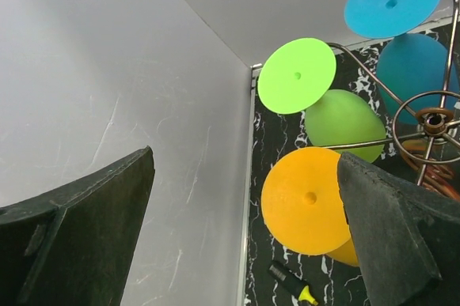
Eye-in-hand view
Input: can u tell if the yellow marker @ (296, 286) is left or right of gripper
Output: Right
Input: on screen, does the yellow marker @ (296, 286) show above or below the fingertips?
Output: Below
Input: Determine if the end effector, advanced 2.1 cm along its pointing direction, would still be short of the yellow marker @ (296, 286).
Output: Yes
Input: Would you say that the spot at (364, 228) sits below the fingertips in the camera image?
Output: Yes
